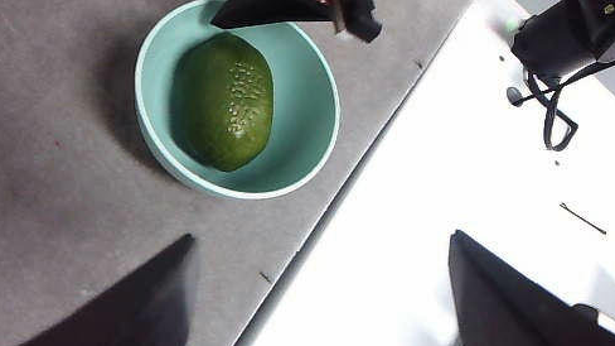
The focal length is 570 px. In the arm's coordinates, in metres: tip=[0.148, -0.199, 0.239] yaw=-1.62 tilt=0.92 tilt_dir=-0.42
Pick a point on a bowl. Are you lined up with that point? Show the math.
Bowl: at (298, 148)
Where the gripper would land if lowered straight down: (146, 344)
Offset right in the image ~ 0.067 m
Offset up in the image ~ 0.109 m
Image right, in the arm's axes = (cos(yaw), sin(yaw)) = (cos(-1.62), sin(-1.62)) = (-0.049, -0.999)
Image up, in the arm's axes = (-sin(yaw), cos(yaw)) = (0.999, -0.049)
Move = offset right * image right + offset up * image up = 0.067 * (-0.049, -0.999) + 0.109 * (0.999, -0.049) = (0.106, -0.072) m
Target = tip + move = (0.148, -0.199) + (0.106, -0.072) = (0.254, -0.271) m
Length of the move = sqrt(0.106**2 + (-0.072)**2) = 0.128 m
Lined up (within 0.02 m)? 0.128 >= 0.02, so no
